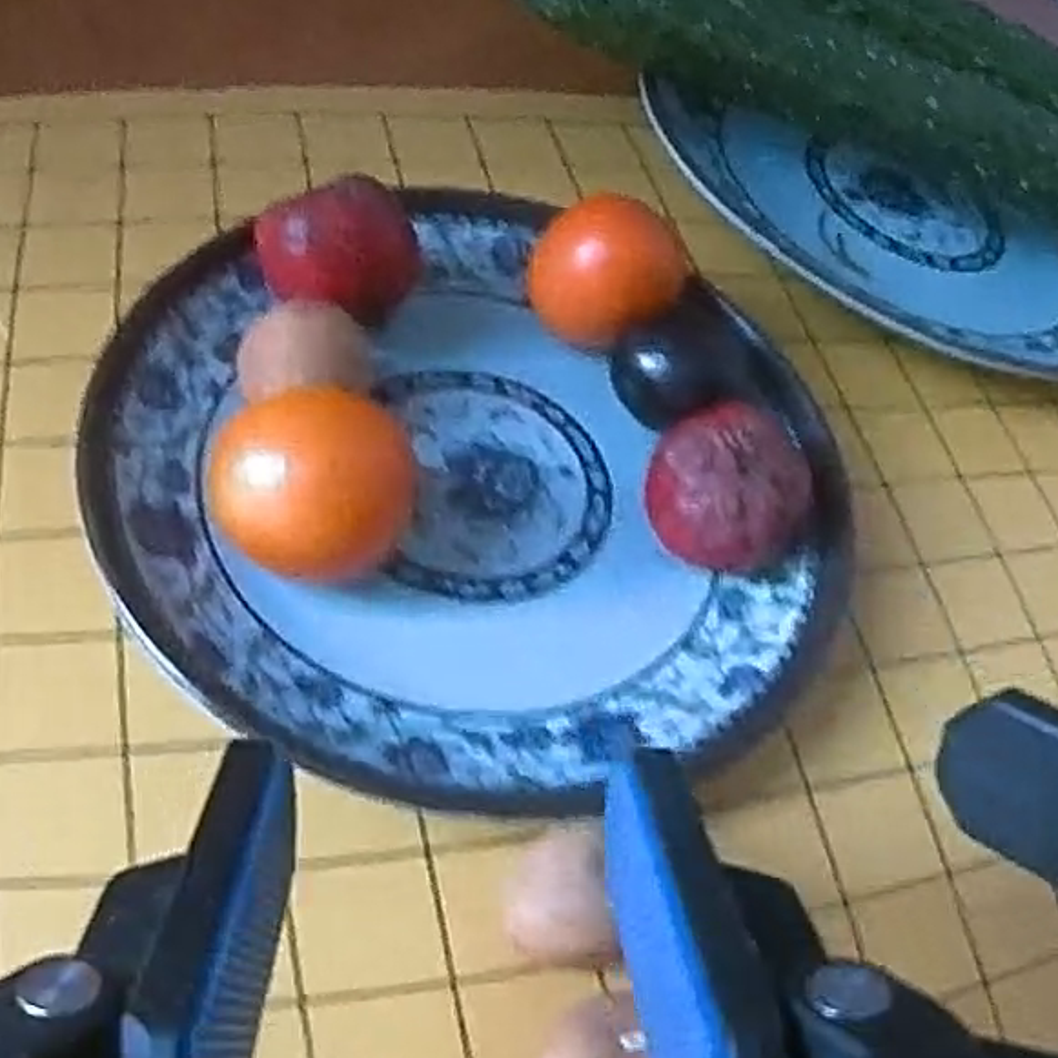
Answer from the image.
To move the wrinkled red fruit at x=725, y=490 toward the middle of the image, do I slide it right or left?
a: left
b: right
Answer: a
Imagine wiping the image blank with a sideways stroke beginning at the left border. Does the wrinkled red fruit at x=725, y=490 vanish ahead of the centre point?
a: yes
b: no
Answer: b
